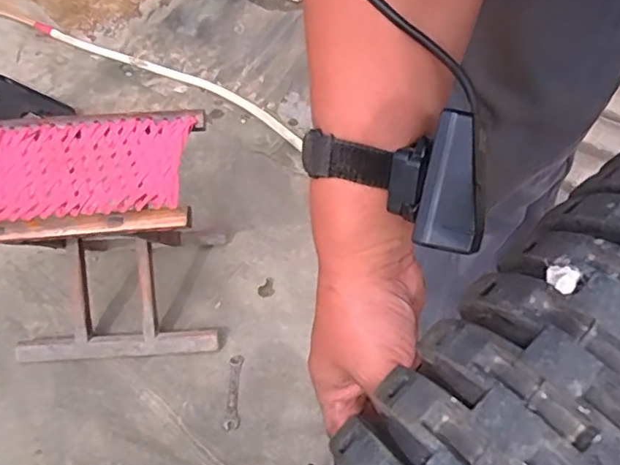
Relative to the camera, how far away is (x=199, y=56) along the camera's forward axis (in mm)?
1471

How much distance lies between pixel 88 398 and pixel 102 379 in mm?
32

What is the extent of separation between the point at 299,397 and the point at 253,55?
949mm

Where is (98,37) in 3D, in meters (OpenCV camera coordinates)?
(-0.580, -0.534, 1.533)

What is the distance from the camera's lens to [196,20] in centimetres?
154.0

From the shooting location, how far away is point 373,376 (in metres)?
0.302

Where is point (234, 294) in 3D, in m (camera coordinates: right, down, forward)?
(-0.130, 0.106, 0.967)

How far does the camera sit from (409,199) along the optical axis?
0.294m

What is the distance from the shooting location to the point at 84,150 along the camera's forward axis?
80.4 centimetres

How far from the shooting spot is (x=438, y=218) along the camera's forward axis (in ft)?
0.937

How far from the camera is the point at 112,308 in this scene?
955mm

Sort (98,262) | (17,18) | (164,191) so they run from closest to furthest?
(164,191) → (98,262) → (17,18)

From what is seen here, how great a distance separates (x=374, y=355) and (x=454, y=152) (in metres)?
0.114

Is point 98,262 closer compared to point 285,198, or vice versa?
point 98,262

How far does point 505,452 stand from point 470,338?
0.023 metres

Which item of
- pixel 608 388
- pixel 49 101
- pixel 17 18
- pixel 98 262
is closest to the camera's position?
pixel 608 388

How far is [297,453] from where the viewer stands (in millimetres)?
760

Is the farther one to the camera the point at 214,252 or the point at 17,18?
the point at 17,18

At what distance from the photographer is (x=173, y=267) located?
1013 millimetres

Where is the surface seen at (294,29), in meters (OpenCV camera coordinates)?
(-0.041, -0.526, 1.464)

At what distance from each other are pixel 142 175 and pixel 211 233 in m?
0.329

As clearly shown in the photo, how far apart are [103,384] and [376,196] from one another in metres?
0.687

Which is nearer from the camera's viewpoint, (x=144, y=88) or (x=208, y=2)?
(x=144, y=88)
